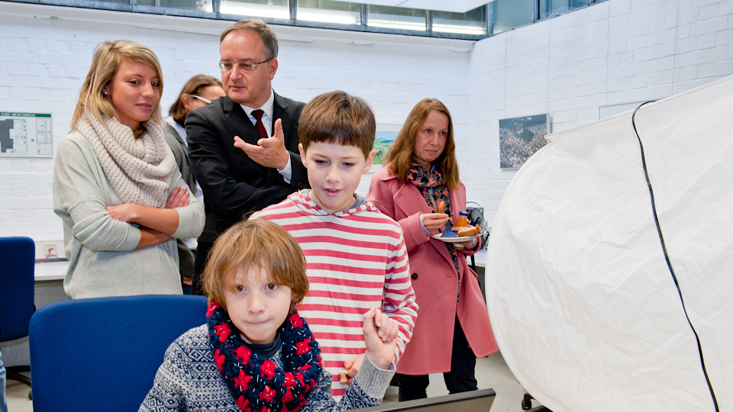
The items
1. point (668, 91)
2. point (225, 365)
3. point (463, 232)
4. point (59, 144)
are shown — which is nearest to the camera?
point (225, 365)

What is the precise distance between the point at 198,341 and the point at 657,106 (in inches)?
30.0

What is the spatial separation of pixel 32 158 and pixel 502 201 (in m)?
3.91

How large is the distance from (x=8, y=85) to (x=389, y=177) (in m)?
2.99

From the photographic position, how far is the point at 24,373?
3482 mm

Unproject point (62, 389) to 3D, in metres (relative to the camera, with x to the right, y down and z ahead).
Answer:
(-0.59, 0.35, 1.04)

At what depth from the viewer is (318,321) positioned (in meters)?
1.18

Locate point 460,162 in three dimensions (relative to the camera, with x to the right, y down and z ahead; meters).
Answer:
(0.90, -0.42, 5.19)

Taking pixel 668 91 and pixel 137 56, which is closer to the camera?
pixel 137 56

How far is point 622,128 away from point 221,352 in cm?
68

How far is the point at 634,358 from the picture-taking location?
59 cm

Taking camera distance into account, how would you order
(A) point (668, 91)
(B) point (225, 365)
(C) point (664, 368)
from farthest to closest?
1. (A) point (668, 91)
2. (B) point (225, 365)
3. (C) point (664, 368)

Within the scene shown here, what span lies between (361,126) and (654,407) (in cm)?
81

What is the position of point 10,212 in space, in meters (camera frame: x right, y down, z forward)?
(-2.48, 0.05, 3.75)

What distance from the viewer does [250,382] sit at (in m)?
0.87

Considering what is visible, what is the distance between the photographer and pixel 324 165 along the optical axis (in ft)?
3.88

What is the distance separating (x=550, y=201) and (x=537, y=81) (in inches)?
160

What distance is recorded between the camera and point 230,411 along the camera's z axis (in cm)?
90

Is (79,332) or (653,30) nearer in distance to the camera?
(79,332)

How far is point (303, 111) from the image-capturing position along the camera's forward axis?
126 cm

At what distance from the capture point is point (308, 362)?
930 millimetres

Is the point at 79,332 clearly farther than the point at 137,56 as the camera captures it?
No

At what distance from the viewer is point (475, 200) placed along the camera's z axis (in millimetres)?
5062
